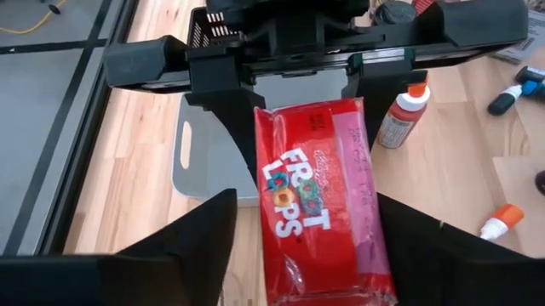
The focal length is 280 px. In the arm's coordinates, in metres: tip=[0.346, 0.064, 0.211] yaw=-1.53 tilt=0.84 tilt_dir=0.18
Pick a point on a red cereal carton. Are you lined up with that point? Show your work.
Red cereal carton: pixel (319, 212)
Where the gripper would land if lowered straight down: (300, 203)
Error right in the image ≈ 0.008 m
Error up in the image ≈ -0.009 m
Image right, in the arm's axes = (cos(yaw), sin(yaw)) = (cos(-1.53), sin(-1.53)) = (0.041, -0.999)
Image up, in the arm's axes = (-sin(yaw), cos(yaw)) = (0.999, 0.041)
Move = error right × image right + error up × image up = 0.008 × (0.041, -0.999) + (-0.009) × (0.999, 0.041) = (-0.009, -0.008) m
New position = tip + move = (0.346, 0.064) + (-0.009, -0.008) = (0.337, 0.056) m
Length of the move = √((-0.009)² + (-0.008)²) = 0.012 m
Lined up (within 0.02 m)? 0.012 < 0.02, so yes
